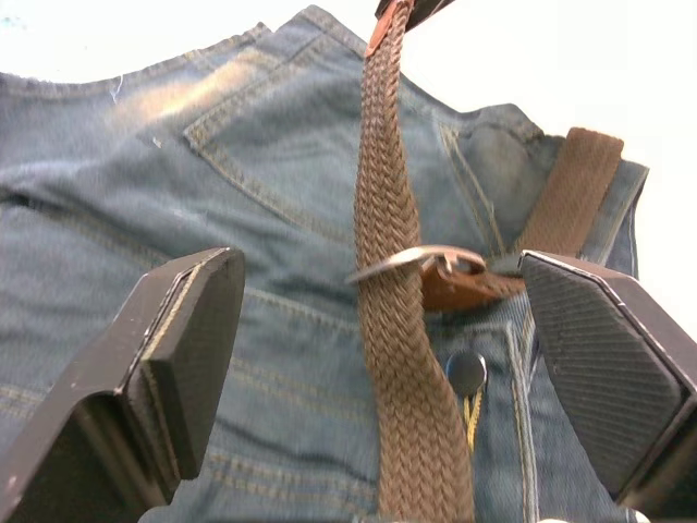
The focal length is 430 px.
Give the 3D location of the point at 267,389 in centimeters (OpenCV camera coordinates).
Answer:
(-3.5, 5.6, 18.8)

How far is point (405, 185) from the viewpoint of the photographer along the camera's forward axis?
14.4cm

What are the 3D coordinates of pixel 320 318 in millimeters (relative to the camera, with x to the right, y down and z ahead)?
(-13, 27, 205)

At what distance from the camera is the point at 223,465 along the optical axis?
172 mm

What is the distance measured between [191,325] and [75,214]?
0.586 ft

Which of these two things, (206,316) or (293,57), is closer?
(206,316)

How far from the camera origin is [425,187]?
258 mm

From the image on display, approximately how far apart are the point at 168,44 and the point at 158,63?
0.086 ft

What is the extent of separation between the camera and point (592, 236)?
0.781 feet

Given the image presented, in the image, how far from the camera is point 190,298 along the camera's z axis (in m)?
0.072

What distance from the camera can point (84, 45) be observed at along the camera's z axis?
0.332 metres

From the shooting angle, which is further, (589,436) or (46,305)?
(46,305)

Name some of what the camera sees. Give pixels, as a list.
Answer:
- silver buckle (419,263)

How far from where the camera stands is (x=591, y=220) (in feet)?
0.774

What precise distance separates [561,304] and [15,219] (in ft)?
0.784

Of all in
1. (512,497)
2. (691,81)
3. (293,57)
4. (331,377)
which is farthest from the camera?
(691,81)

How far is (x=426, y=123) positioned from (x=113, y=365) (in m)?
0.272

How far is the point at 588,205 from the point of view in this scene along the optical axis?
23.8 centimetres
